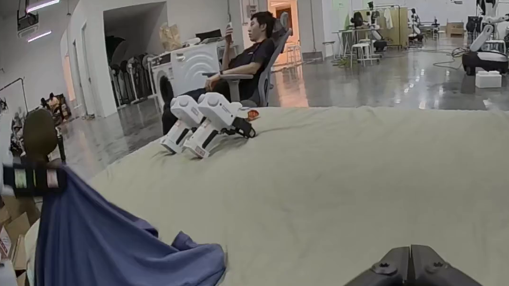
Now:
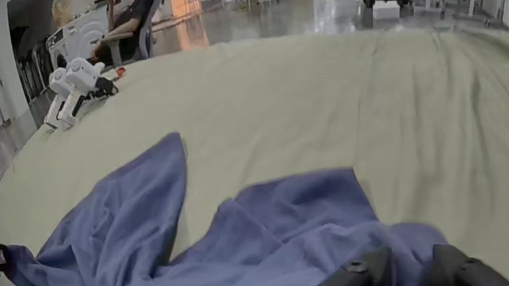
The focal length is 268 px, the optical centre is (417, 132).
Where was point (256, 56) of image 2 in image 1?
[420, 128]
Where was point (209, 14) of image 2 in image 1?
[309, 66]
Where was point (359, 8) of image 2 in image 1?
[455, 74]
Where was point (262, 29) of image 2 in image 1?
[361, 86]
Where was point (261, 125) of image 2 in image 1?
[473, 204]
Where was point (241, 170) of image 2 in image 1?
[477, 247]
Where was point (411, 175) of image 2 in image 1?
out of view
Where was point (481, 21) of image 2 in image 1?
out of view
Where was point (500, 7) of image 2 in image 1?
out of view
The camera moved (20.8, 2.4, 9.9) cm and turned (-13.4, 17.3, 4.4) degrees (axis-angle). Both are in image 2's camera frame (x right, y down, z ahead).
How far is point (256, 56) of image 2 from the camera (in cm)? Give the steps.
In image 1: (420, 128)
Lens distortion: too large to triangulate
Depth by eye ≈ 63.0 cm
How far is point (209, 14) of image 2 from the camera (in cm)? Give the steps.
In image 1: (309, 66)
Lens distortion: too large to triangulate
Depth by eye ≈ 416.9 cm
